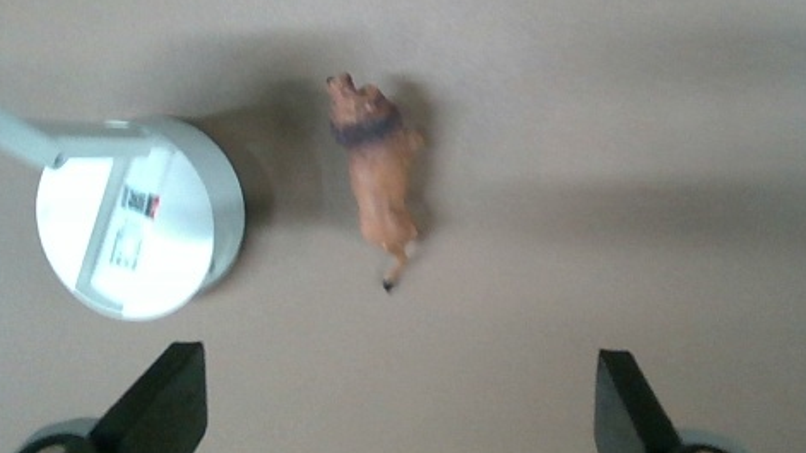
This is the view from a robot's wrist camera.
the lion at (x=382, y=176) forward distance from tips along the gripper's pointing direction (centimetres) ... 17.0
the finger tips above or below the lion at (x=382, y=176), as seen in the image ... below
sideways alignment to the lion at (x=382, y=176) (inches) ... 0.8 left
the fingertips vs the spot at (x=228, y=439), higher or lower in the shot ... higher
